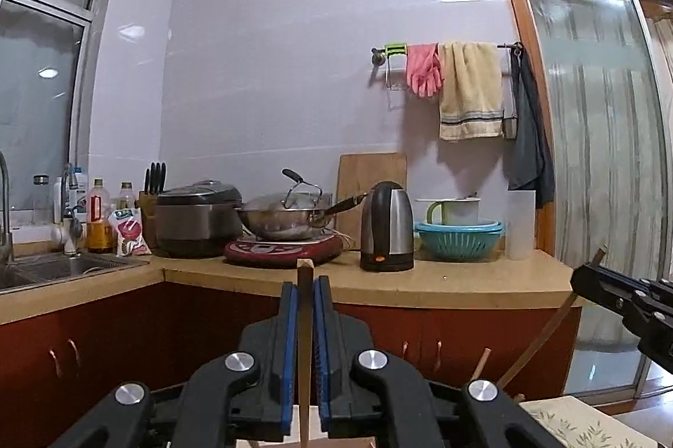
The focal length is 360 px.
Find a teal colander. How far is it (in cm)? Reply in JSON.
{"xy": [459, 240], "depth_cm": 94.9}
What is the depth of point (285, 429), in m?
0.062
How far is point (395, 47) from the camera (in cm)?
120.5
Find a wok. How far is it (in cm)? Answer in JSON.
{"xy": [288, 219], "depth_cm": 105.4}
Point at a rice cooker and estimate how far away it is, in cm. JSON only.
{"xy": [195, 221], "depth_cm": 110.7}
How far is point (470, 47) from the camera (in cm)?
108.7
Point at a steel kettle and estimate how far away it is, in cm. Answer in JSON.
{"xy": [386, 227], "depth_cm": 89.4}
